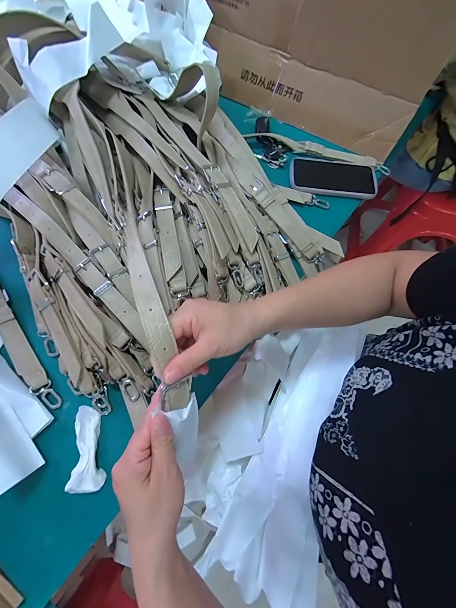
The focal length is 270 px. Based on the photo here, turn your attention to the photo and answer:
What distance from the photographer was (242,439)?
1.410 feet

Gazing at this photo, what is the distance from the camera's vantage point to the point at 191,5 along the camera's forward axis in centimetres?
52.9

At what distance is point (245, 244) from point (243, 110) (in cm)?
41.2

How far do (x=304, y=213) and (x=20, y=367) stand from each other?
539 mm

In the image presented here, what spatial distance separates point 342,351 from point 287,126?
1.681ft

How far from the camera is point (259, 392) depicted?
1.528 ft

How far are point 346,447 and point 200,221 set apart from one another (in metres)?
0.318

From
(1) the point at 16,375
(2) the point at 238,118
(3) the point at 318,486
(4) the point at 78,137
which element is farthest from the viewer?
(2) the point at 238,118

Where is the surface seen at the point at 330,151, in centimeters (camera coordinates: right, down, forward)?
(21.7, -32.5, 55.4)

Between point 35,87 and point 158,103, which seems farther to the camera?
point 158,103

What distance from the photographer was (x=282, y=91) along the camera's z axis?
0.574m

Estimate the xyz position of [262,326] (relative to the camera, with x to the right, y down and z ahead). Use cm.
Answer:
(3.7, 2.3, 28.2)

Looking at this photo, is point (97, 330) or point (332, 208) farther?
point (332, 208)

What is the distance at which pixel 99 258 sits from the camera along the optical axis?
37.8 cm

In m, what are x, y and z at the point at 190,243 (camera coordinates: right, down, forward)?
(-0.056, -0.091, 0.395)

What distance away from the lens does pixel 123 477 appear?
23.8 cm

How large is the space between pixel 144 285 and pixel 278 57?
0.599 metres

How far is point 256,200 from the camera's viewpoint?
17.91 inches

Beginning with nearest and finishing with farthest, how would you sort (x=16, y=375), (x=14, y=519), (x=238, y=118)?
(x=14, y=519) < (x=16, y=375) < (x=238, y=118)

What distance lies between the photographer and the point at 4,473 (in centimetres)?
30.8

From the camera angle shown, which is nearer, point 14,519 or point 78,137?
point 14,519

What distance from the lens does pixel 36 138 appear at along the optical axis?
16.13 inches

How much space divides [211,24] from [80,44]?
0.936 ft
